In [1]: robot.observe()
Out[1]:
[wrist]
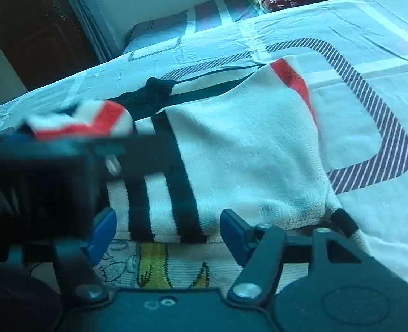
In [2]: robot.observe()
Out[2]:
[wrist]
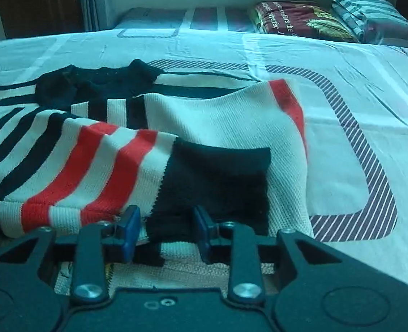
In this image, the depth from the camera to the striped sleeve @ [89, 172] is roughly eighteen centimetres.
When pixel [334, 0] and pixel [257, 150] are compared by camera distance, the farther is pixel [334, 0].
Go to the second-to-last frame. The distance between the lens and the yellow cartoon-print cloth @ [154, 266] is eighteen centimetres.
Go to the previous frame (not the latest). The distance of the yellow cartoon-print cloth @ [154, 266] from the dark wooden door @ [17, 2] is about two hundred thirty-four centimetres.
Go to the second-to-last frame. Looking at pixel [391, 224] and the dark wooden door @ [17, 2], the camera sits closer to pixel [391, 224].
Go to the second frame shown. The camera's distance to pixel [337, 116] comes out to twenty-seven centimetres.
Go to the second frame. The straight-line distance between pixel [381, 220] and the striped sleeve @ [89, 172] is twenty-two centimetres.
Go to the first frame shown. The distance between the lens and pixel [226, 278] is sixteen centimetres.
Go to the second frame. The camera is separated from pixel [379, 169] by twenty-one centimetres.
